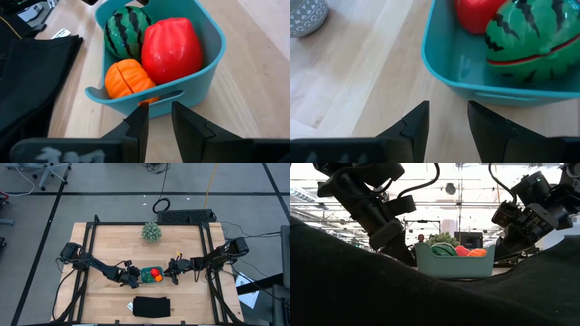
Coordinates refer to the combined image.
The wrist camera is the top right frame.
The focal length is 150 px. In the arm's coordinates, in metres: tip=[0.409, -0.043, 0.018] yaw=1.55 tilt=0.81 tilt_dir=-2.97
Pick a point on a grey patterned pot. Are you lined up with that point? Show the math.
Grey patterned pot: pixel (306, 16)
Going straight down, the gripper lands at: (453, 117)
Offset right in the picture ≈ -0.198 m
Offset up in the picture ≈ 0.145 m
Picture right, in the arm's axes = (cos(yaw), sin(yaw)) = (cos(1.55), sin(1.55)) = (0.021, 1.000)
Picture up, in the arm's axes = (-sin(yaw), cos(yaw)) = (-1.000, 0.021)
Move = offset right × picture right + offset up × picture up = -0.198 × (0.021, 1.000) + 0.145 × (-1.000, 0.021) = (-0.149, -0.195) m
Target = tip + move = (0.409, -0.043) + (-0.149, -0.195) = (0.260, -0.238) m
Distance to move = √((-0.149)² + (-0.195)²) = 0.245 m
Lined up (within 0.02 m)? 0.245 ≥ 0.02, so no
